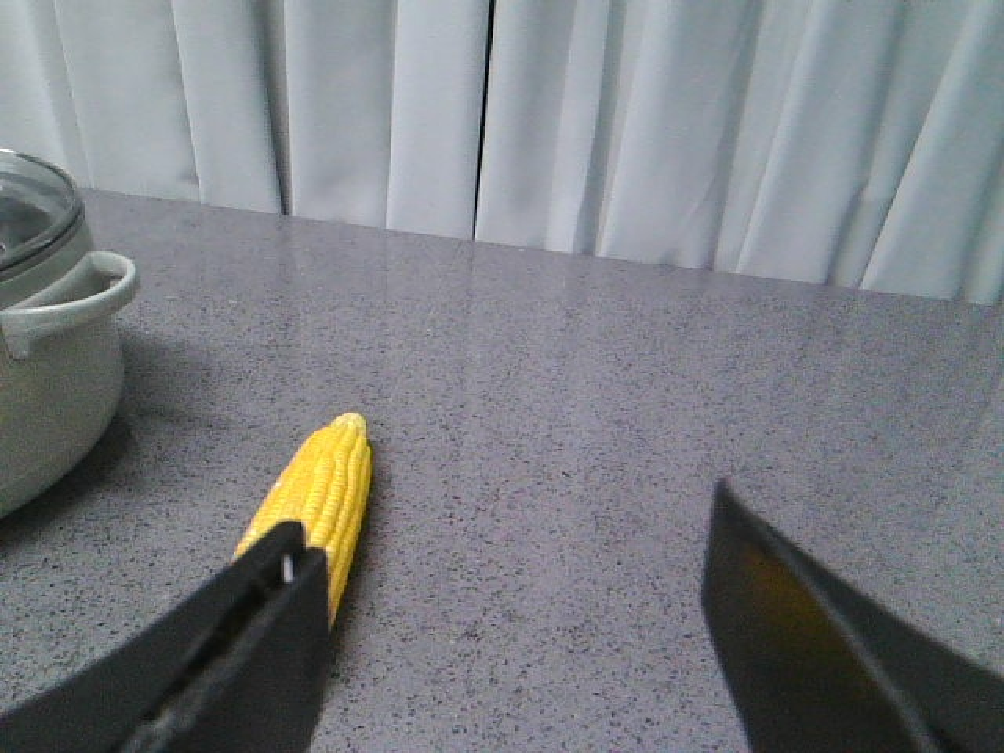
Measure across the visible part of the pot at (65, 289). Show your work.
Real size ≈ 16.4 cm
Opposite edges: (69, 178), (69, 469)
Apparent size = 469 - 178 = 291 px
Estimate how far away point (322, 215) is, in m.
0.808
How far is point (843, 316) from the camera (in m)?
0.714
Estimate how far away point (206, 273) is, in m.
0.672
